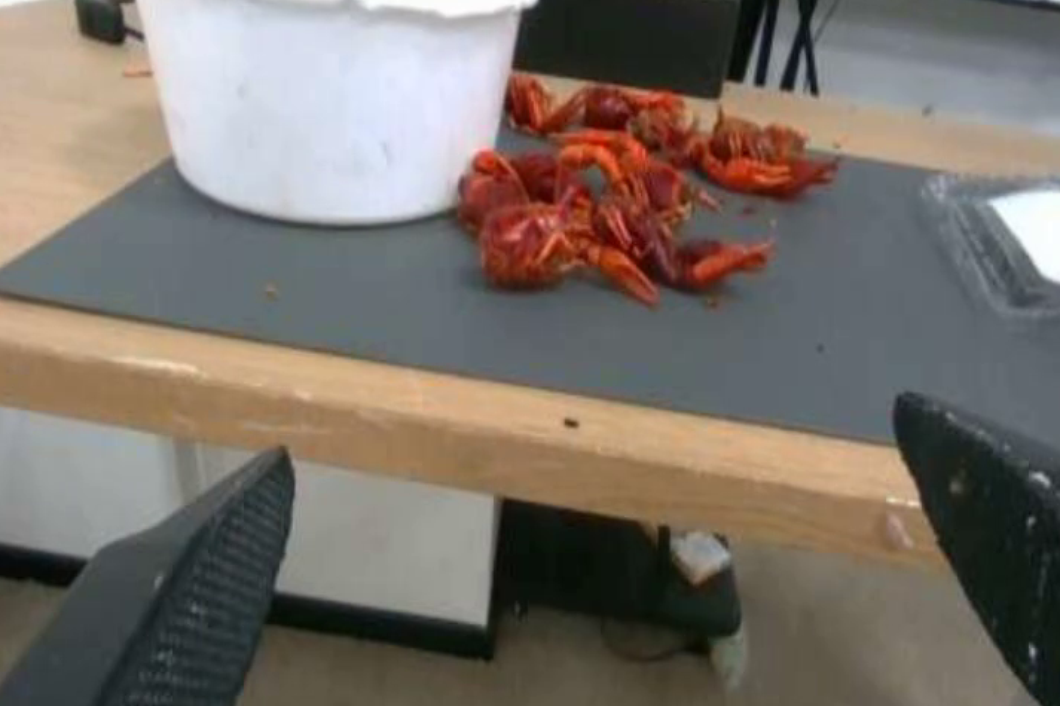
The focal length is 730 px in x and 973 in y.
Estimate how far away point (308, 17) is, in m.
0.319
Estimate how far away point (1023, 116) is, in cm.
282.4
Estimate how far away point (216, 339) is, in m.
0.284
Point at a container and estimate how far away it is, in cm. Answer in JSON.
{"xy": [333, 72], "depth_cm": 33.2}
